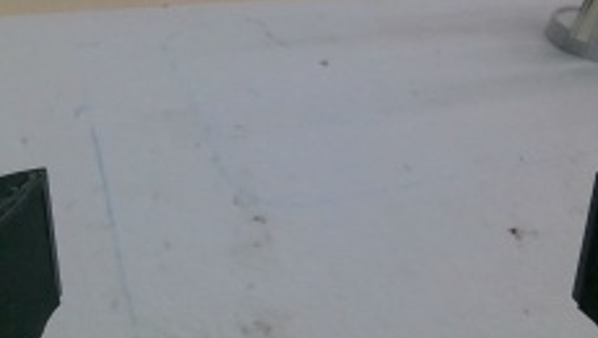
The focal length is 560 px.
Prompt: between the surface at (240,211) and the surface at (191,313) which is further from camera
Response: the surface at (240,211)

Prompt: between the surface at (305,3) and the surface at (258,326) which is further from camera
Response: the surface at (305,3)

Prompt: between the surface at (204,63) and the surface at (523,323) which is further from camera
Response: the surface at (204,63)

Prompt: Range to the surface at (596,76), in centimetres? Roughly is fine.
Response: 38 centimeters

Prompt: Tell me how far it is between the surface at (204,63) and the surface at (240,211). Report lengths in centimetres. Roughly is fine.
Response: 13 centimeters

